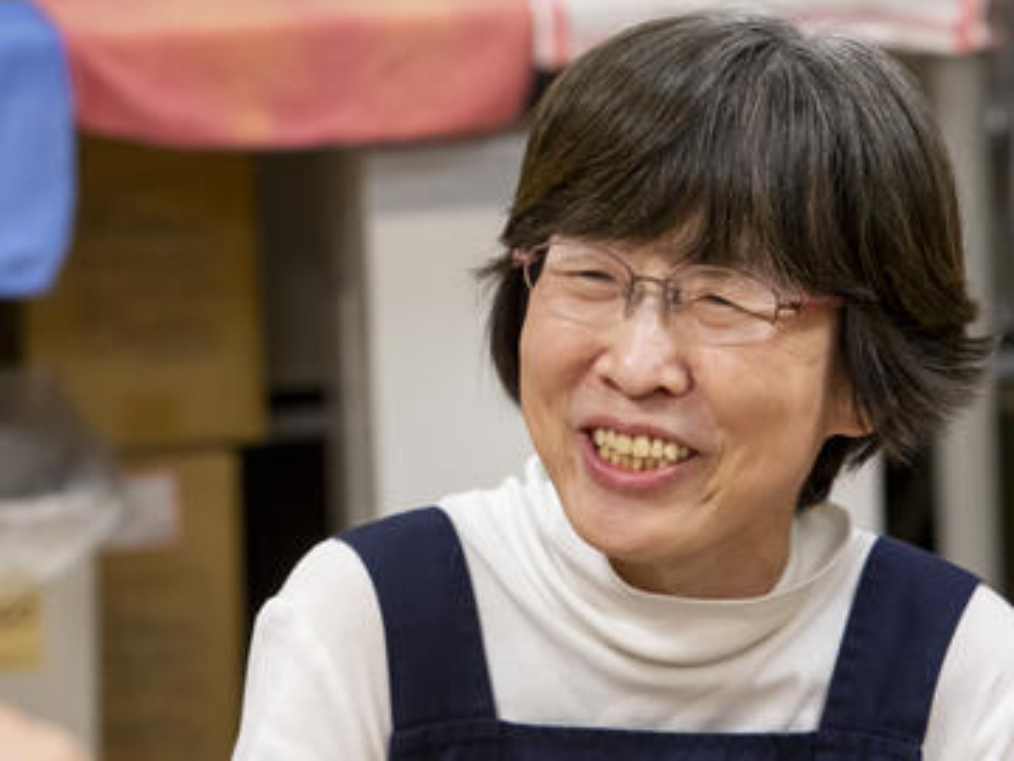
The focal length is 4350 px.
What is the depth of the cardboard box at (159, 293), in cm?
497.2
